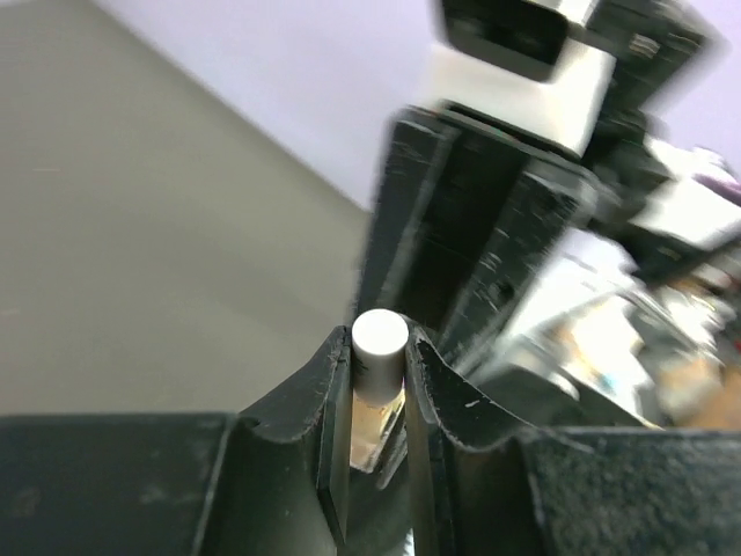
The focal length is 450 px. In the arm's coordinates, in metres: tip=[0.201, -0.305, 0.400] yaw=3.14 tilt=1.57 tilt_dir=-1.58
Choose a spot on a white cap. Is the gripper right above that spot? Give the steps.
White cap: at (381, 338)
Going straight down, the gripper lands at: (160, 532)
Error right in the picture ≈ -0.009 m (as if seen from straight overhead; perspective puts the point's pixel right of the landing spot)
Error up in the picture ≈ -0.012 m (as if seen from straight overhead; perspective puts the point's pixel above the landing spot)
Picture right, in the arm's axes = (cos(yaw), sin(yaw)) = (cos(3.14), sin(3.14)) = (-1.000, 0.002)
Picture up, in the arm's axes = (-sin(yaw), cos(yaw)) = (-0.002, -1.000)
Move = error right * picture right + error up * picture up = -0.009 * (-1.000, 0.002) + (-0.012) * (-0.002, -1.000) = (0.009, 0.012) m
New position = tip + move = (0.201, -0.305) + (0.009, 0.012) = (0.210, -0.293) m
Length of the move = sqrt(0.009^2 + 0.012^2) = 0.015 m
Lined up (within 0.02 m)? 0.015 < 0.02, so yes
